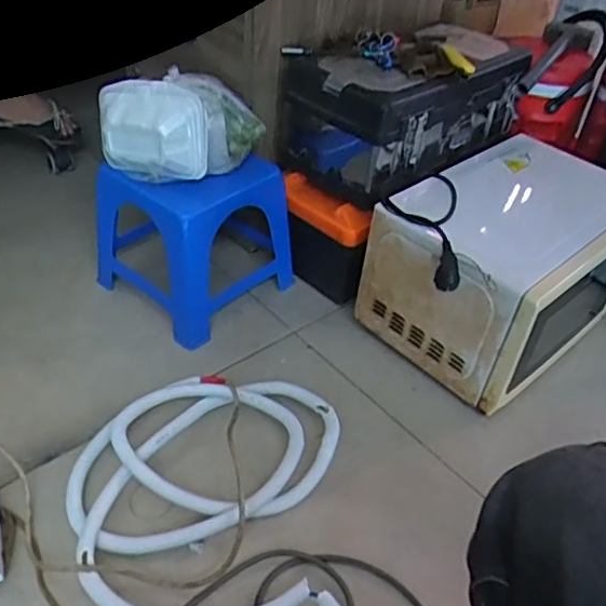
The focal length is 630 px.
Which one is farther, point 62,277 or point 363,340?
point 62,277

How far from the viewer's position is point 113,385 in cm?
102.5

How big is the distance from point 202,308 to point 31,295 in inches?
14.30

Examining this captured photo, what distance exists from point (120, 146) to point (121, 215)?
0.223 metres

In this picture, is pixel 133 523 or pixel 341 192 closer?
pixel 133 523

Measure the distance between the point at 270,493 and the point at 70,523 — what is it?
0.258 m

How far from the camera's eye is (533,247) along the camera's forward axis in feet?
4.205

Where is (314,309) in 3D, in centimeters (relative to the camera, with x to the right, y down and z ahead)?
(2.2, 1.2, 118.5)

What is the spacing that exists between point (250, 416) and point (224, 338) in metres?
0.231

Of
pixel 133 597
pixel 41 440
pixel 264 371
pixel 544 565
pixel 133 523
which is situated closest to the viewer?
pixel 544 565

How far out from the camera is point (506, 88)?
48.58 inches

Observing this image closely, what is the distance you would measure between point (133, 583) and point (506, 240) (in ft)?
3.235

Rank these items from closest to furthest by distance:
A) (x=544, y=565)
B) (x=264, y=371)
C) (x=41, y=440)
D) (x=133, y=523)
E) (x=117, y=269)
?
(x=544, y=565) → (x=133, y=523) → (x=41, y=440) → (x=264, y=371) → (x=117, y=269)

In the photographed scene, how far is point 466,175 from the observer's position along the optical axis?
1354 mm

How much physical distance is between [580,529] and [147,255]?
35.72 inches

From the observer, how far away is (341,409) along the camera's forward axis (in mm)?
939

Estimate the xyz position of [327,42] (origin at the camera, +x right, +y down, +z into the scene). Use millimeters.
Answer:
(47, -487, 1181)

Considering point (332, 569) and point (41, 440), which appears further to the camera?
point (41, 440)

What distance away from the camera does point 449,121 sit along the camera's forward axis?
1.141 meters

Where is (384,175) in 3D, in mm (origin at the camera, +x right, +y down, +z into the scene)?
(136, -213, 1056)

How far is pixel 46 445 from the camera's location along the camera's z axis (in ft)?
3.001

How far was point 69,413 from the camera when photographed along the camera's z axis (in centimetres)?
97.8

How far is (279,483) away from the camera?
85.5cm
